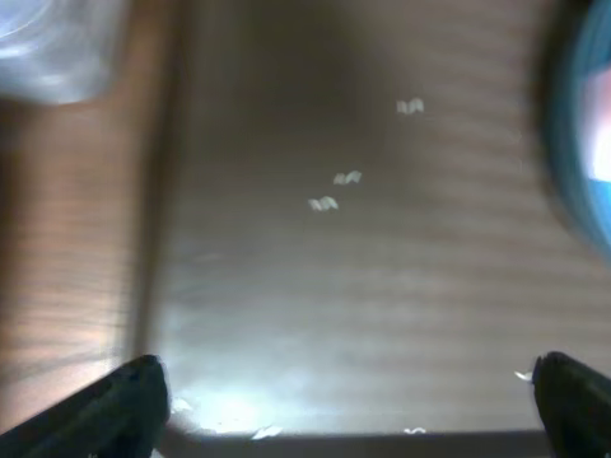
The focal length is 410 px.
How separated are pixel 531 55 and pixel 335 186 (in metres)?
0.144

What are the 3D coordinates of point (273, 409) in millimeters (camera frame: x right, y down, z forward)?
(-15, 88, 203)

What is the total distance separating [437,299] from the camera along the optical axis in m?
0.220

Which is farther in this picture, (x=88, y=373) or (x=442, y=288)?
(x=442, y=288)

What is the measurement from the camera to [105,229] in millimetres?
190

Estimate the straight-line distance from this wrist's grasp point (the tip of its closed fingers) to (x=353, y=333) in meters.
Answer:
0.119

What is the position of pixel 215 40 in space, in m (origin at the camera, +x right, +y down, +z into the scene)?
(-0.041, -0.088, 0.196)

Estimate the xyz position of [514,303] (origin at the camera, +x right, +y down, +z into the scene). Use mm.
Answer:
(122, 43, 229)

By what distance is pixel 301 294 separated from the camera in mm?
205

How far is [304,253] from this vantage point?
20.5 centimetres

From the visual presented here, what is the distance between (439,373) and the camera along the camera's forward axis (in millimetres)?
221

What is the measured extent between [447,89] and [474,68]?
0.022 metres

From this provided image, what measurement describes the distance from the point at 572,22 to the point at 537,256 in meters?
0.146

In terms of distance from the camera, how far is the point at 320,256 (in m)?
0.207

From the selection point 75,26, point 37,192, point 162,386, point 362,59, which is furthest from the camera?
point 362,59

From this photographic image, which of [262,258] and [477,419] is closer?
[262,258]

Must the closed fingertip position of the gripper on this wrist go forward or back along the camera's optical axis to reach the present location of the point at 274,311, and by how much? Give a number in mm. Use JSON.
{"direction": "forward", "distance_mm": 108}

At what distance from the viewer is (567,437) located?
0.073 meters

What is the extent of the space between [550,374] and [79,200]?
7.38 inches

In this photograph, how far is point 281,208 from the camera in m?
0.202

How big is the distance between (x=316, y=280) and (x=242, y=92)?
97 mm

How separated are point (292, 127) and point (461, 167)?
3.75 inches

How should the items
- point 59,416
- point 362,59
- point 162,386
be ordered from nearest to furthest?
point 59,416, point 162,386, point 362,59

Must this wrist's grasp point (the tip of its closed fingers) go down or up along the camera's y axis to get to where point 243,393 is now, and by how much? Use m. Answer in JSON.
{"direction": "down", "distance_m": 0.045}

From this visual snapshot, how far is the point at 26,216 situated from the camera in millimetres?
184

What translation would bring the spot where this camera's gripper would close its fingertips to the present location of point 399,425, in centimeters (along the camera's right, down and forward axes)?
(4.1, 7.1, 12.2)
